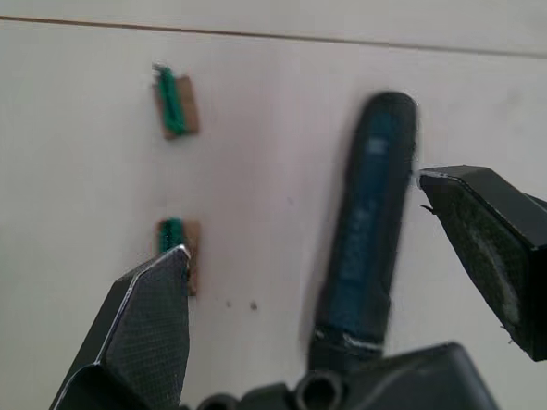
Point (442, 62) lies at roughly 246 mm from the camera.
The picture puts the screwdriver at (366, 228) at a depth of 192 mm.
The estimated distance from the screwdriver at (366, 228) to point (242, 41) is 144 mm.
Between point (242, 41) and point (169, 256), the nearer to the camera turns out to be point (169, 256).
